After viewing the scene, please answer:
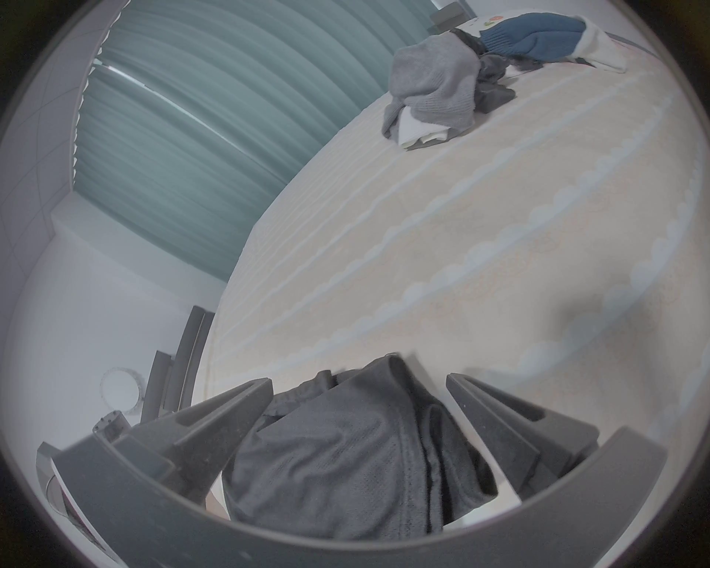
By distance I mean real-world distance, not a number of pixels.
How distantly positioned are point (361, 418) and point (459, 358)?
76 mm

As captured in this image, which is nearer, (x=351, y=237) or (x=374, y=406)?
(x=374, y=406)

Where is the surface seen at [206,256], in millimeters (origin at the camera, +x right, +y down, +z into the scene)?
(-1715, -331, 1868)

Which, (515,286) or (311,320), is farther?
(311,320)

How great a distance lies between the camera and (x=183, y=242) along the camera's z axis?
1.667 meters

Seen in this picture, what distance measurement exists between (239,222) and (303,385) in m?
1.911

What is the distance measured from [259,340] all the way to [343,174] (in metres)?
0.395

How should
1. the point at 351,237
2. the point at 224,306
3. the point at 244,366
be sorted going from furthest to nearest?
the point at 224,306
the point at 244,366
the point at 351,237

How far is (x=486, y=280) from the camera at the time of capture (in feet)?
0.368

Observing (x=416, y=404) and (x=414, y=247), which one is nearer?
(x=416, y=404)

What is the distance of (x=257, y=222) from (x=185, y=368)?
1716 mm

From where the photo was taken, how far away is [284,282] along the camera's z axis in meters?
0.343

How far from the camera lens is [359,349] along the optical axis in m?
0.161

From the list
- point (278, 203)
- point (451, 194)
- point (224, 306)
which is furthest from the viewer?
point (278, 203)

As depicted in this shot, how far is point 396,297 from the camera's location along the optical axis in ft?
0.521

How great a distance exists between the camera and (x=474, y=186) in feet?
0.482

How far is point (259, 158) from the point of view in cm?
118.8

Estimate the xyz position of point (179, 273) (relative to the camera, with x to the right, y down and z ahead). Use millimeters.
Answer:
(-2067, -129, 1763)

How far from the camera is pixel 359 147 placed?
0.444m

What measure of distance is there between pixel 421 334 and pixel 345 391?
0.231ft

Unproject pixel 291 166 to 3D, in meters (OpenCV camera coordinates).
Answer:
(-0.477, -0.897, 1.279)

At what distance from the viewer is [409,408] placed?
10.0cm

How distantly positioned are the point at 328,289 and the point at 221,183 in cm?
173.2
